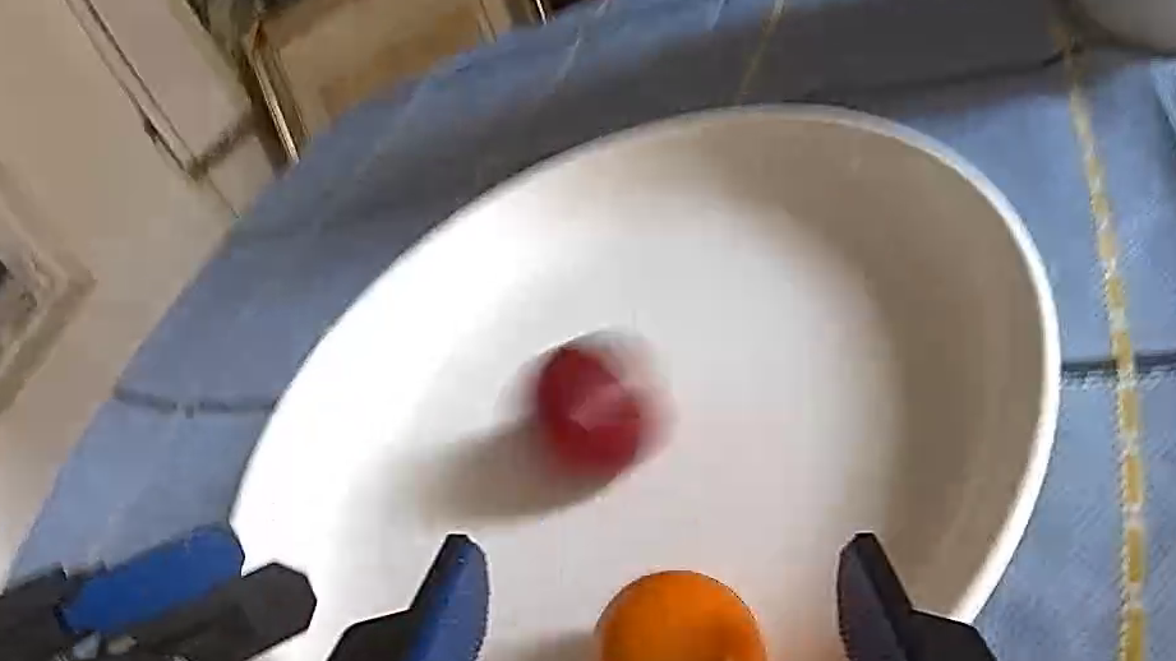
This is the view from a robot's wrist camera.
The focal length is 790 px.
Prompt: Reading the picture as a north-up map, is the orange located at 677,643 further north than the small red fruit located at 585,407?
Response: no

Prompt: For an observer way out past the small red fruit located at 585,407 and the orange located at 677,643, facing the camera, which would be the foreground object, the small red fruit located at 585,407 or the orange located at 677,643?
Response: the small red fruit

